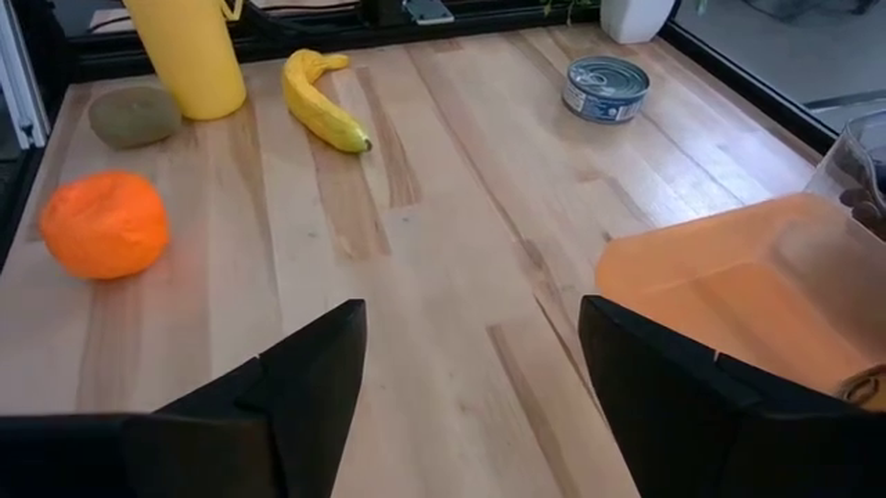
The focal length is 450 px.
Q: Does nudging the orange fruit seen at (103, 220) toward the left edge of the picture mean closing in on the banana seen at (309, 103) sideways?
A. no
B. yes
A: A
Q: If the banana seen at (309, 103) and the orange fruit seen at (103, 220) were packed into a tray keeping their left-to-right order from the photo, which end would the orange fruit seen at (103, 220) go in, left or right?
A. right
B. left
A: B
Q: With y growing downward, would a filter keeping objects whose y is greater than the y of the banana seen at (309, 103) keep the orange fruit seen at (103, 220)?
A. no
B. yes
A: B
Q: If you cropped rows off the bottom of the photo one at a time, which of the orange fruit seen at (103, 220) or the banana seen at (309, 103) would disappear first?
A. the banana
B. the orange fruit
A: B
